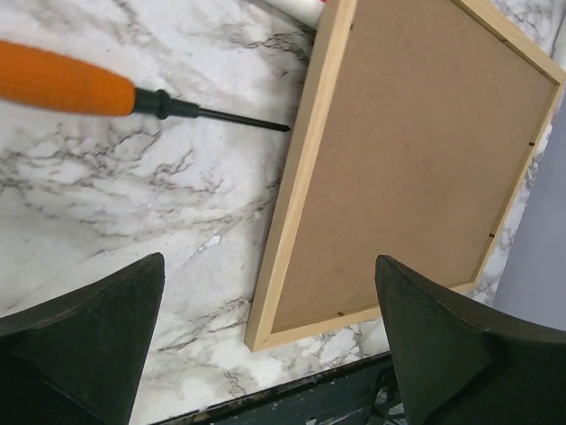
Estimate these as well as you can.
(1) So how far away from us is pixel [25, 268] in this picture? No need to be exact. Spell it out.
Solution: one hundred ninety-six millimetres
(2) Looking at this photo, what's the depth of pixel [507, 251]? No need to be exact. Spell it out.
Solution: six hundred eighty-two millimetres
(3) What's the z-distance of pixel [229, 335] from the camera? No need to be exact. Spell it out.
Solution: three hundred one millimetres
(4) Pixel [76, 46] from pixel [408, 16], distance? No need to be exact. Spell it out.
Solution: two hundred thirty-six millimetres
